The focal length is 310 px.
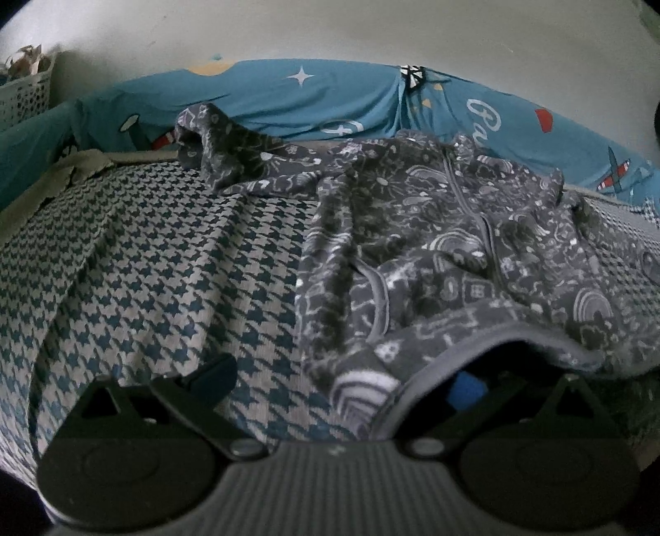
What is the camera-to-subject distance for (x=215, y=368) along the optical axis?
0.111 meters

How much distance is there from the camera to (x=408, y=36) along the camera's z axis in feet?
1.535

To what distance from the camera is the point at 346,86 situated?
46.7cm

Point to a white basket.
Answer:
(25, 95)

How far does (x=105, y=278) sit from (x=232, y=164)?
0.670 ft

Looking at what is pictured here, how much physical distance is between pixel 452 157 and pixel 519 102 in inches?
10.76

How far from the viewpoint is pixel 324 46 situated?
481mm

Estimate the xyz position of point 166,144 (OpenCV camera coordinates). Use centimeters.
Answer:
(-32.6, -26.5, 47.8)

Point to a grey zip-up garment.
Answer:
(454, 248)

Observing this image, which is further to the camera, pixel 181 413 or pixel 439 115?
pixel 439 115

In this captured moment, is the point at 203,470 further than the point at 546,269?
No

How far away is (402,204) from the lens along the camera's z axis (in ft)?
1.166

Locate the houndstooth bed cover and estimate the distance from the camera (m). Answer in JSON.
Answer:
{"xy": [165, 268], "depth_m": 0.255}

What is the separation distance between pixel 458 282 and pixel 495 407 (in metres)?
0.146

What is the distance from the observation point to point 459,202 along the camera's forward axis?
1.213ft

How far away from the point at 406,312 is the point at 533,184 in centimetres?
43.0

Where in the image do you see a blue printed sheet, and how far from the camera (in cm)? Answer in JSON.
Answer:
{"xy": [330, 103], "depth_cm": 47.7}

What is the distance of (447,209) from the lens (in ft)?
1.168

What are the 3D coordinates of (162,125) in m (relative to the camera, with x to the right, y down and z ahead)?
(-0.334, -0.302, 0.461)

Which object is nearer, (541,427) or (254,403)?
(541,427)

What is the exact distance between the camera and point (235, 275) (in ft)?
0.834
